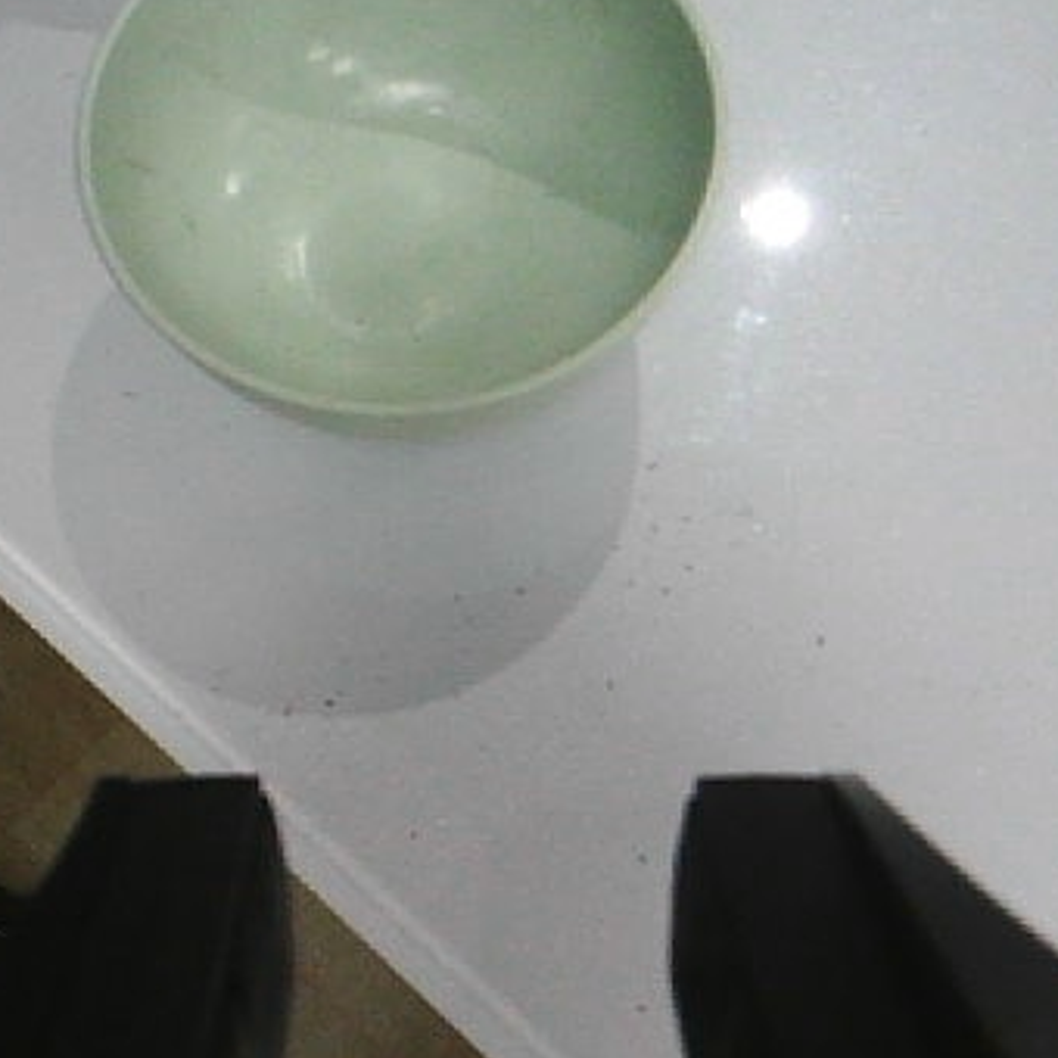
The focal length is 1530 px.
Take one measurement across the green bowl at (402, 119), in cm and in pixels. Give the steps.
Real size ≈ 12.8 cm
Opposite edges: (82, 144), (714, 144)
Size in the image = 714 - 82 = 632 px
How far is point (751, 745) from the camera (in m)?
0.330
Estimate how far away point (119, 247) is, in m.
0.303
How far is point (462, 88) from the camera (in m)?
0.365
